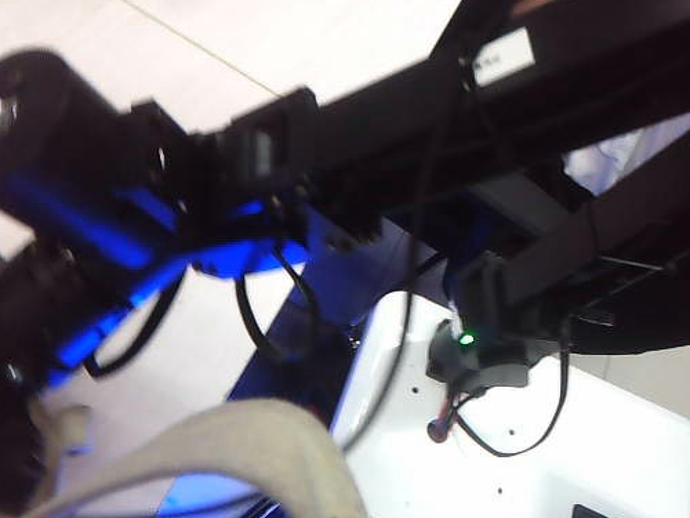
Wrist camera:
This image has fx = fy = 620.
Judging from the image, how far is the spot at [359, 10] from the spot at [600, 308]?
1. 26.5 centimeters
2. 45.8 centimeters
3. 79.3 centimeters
2.
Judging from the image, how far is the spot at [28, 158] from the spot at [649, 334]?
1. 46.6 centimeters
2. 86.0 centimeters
2.
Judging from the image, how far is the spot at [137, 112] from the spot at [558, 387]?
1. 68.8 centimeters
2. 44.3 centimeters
2.
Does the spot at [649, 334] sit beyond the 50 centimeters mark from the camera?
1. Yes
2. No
1.
